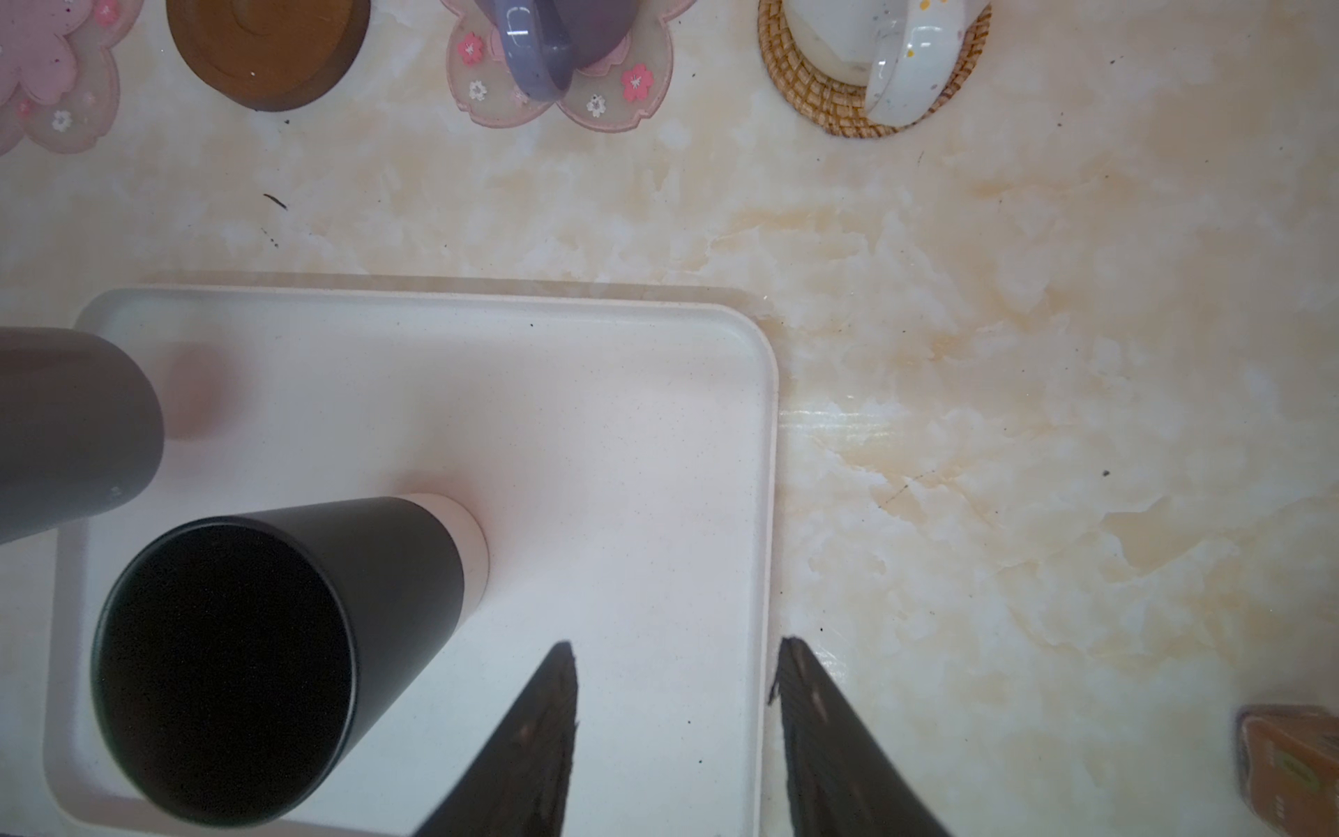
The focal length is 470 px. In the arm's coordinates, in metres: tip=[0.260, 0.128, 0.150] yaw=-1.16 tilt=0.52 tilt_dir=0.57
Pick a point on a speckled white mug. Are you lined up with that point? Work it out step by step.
Speckled white mug: pixel (886, 44)
Spot straight below the gripper: (699, 530)
Gap right in the picture ≈ 0.068 m
Gap up in the picture ≈ 0.171 m
Picture right, in the arm's axes = (cos(yaw), sin(yaw)) = (cos(-1.16), sin(-1.16)) = (0.399, -0.917)
Picture up, in the arm's axes = (-sin(yaw), cos(yaw)) = (0.917, 0.399)
Move = gap right × picture right + gap up × picture up = 0.068 × (0.399, -0.917) + 0.171 × (0.917, 0.399) = (0.184, 0.006) m
New position = tip + move = (0.260, 0.128) + (0.184, 0.006) = (0.444, 0.134) m
Distance to move = √(0.184² + 0.006²) = 0.184 m
Lined up (within 0.02 m)? 0.184 ≥ 0.02, so no
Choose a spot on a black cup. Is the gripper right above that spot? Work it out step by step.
Black cup: pixel (253, 687)
Spot straight below the gripper: (699, 530)
Gap right in the picture ≈ -0.165 m
Gap up in the picture ≈ -0.045 m
Picture right, in the arm's axes = (cos(yaw), sin(yaw)) = (cos(-1.16), sin(-1.16)) = (0.399, -0.917)
Picture up, in the arm's axes = (-sin(yaw), cos(yaw)) = (0.917, 0.399)
Move = gap right × picture right + gap up × picture up = -0.165 × (0.399, -0.917) + (-0.045) × (0.917, 0.399) = (-0.107, 0.133) m
New position = tip + move = (0.260, 0.128) + (-0.107, 0.133) = (0.153, 0.261) m
Distance to move = √((-0.107)² + 0.133²) = 0.171 m
Lined up (within 0.02 m)? 0.171 ≥ 0.02, so no
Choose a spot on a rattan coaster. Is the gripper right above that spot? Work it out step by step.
Rattan coaster: pixel (830, 102)
Spot straight below the gripper: (699, 530)
Gap right in the picture ≈ 0.063 m
Gap up in the picture ≈ 0.193 m
Picture right, in the arm's axes = (cos(yaw), sin(yaw)) = (cos(-1.16), sin(-1.16)) = (0.399, -0.917)
Picture up, in the arm's axes = (-sin(yaw), cos(yaw)) = (0.917, 0.399)
Move = gap right × picture right + gap up × picture up = 0.063 × (0.399, -0.917) + 0.193 × (0.917, 0.399) = (0.202, 0.019) m
New position = tip + move = (0.260, 0.128) + (0.202, 0.019) = (0.462, 0.147) m
Distance to move = √(0.202² + 0.019²) = 0.203 m
Lined up (within 0.02 m)? 0.203 ≥ 0.02, so no
